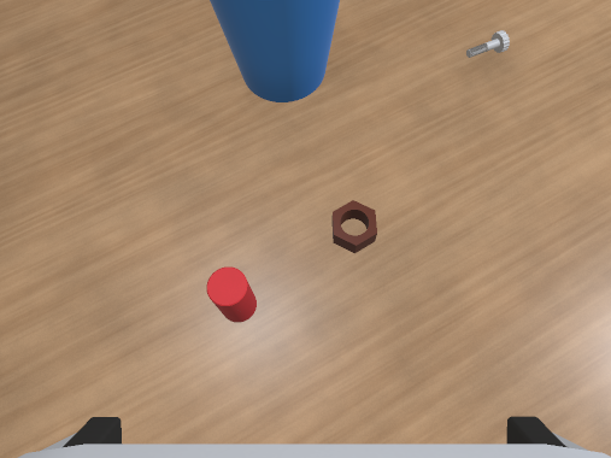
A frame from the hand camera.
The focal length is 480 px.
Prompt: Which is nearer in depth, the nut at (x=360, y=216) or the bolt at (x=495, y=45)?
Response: The nut

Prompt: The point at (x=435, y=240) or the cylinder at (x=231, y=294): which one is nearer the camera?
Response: The cylinder at (x=231, y=294)

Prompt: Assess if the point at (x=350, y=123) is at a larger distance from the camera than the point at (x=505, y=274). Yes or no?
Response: Yes

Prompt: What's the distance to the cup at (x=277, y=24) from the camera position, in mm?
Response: ~258 mm

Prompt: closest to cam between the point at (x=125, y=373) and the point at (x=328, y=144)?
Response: The point at (x=125, y=373)

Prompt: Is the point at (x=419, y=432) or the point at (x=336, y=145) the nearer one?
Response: The point at (x=419, y=432)

